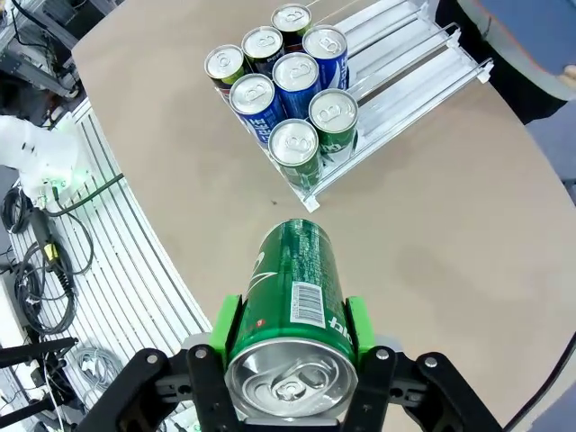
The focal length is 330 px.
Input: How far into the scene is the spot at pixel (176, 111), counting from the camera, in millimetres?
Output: I'd estimate 509 mm.
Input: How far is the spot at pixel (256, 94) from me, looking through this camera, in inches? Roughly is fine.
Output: That's 13 in.
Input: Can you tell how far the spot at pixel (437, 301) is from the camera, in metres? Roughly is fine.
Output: Close to 0.42 m.
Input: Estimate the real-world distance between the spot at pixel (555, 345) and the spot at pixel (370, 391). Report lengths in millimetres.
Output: About 534 mm apart.
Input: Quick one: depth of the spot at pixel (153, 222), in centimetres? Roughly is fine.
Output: Roughly 50 cm.
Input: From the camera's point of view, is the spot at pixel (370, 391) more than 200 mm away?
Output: no
